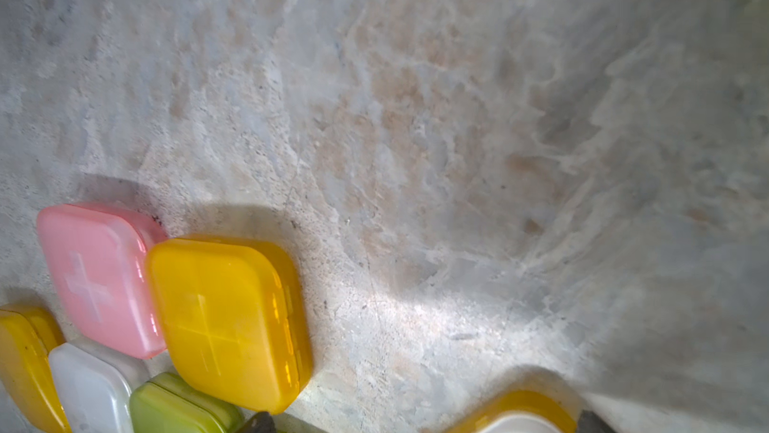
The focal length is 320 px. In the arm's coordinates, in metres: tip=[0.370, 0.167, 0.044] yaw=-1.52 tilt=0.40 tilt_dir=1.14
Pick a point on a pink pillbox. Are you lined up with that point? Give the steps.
Pink pillbox: pixel (96, 239)
Where the gripper would land: (449, 362)
Error right in the picture ≈ -0.170 m
Error up in the picture ≈ 0.033 m
Picture right, in the arm's axes = (cos(yaw), sin(yaw)) = (cos(-1.52), sin(-1.52)) = (0.051, -0.999)
Picture up, in the arm's axes = (-sin(yaw), cos(yaw)) = (0.999, 0.051)
Move = error right × picture right + error up × picture up = -0.170 × (0.051, -0.999) + 0.033 × (0.999, 0.051) = (0.024, 0.172) m
Goal = tip + move = (0.370, 0.167) + (0.024, 0.172) = (0.394, 0.339) m
Length of the move = √(0.024² + 0.172²) = 0.174 m
Lined up (within 0.02 m)? 0.174 ≥ 0.02, so no
